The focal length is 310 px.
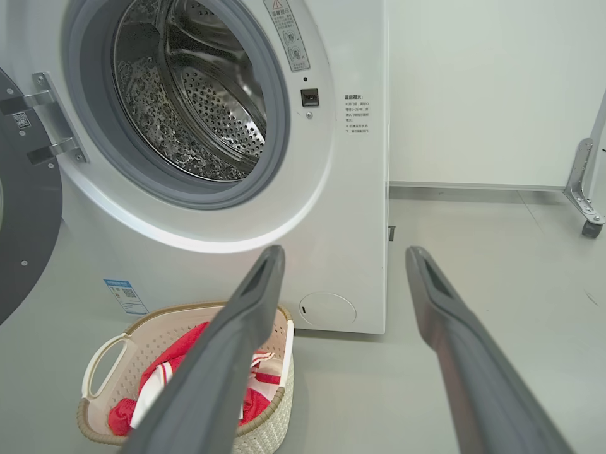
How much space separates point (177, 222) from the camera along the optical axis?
53.9 cm

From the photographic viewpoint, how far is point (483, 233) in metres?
0.846

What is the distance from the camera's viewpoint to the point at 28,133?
449mm

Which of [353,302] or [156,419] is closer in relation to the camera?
[156,419]

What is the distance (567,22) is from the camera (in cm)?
67.1

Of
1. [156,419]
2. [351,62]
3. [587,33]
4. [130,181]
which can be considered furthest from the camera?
[587,33]

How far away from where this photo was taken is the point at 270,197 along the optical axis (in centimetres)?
47.6

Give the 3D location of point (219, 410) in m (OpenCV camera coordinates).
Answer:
(-0.017, 0.036, 0.060)

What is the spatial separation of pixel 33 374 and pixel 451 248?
0.995 metres

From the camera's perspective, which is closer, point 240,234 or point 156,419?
point 156,419

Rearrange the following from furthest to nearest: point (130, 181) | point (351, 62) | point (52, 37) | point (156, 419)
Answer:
point (130, 181)
point (52, 37)
point (351, 62)
point (156, 419)

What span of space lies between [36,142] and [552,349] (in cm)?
90.0

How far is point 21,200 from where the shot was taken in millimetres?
438

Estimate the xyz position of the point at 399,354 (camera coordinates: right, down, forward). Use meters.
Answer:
(0.183, 0.241, 0.558)

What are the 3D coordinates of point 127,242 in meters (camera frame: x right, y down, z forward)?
(-0.305, 0.028, 0.567)

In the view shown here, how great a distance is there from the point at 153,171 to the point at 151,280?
215 millimetres

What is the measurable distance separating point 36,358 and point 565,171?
4.649 feet

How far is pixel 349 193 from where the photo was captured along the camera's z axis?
423 mm

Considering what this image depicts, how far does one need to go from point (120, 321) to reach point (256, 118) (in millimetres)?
576

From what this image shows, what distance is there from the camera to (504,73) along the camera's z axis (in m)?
0.763

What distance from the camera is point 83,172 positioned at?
535 millimetres

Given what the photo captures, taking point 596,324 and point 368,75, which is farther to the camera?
point 596,324

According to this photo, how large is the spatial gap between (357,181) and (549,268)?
619 millimetres
